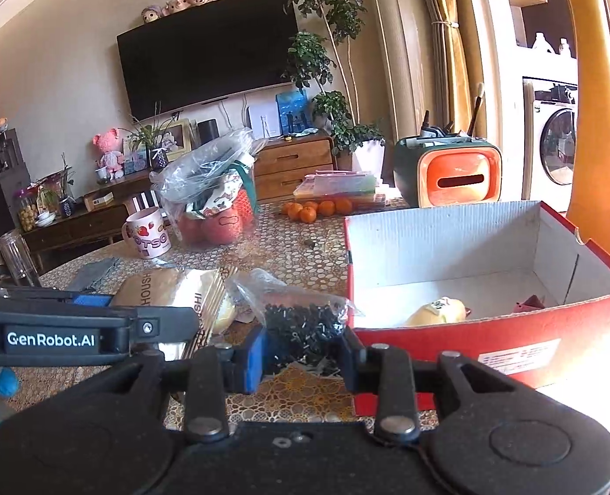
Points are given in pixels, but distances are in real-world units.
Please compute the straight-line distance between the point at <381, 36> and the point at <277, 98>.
The vector from the point at <381, 36> to the point at <277, 98> has a length of 789 millimetres.

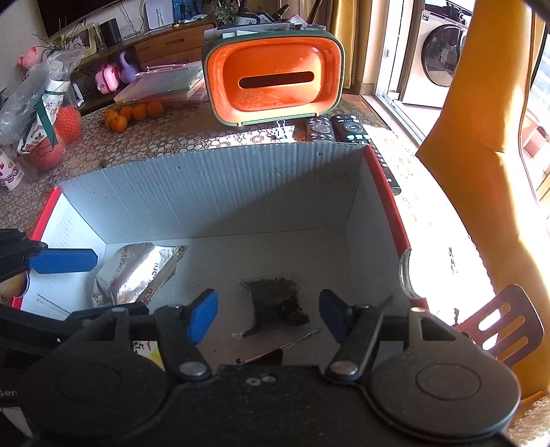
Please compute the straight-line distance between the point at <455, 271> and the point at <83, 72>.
The vector from the point at <455, 271> to the point at <83, 72> has a length of 2262 millimetres.

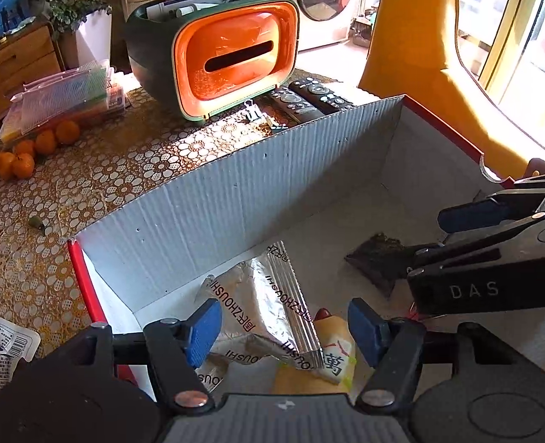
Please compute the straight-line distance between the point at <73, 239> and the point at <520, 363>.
The vector from the point at <73, 239> to the point at <520, 363> has a length of 198 millimetres.

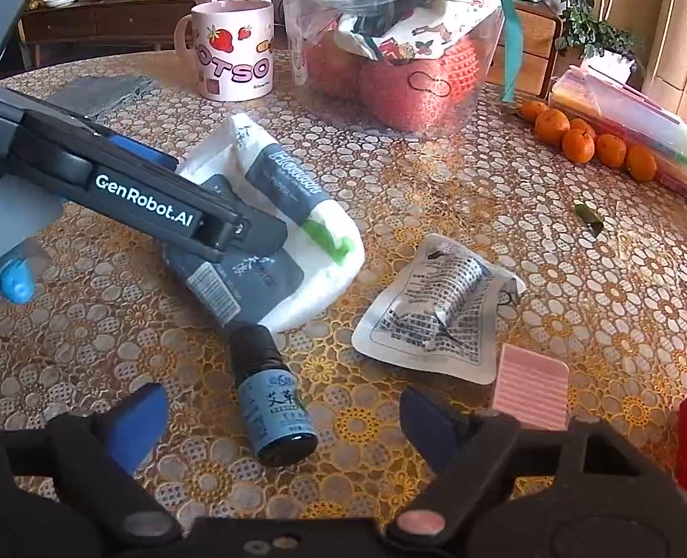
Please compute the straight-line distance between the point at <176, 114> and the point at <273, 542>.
The vector from the point at <176, 114> to the point at <273, 542> has a length of 424 millimetres.

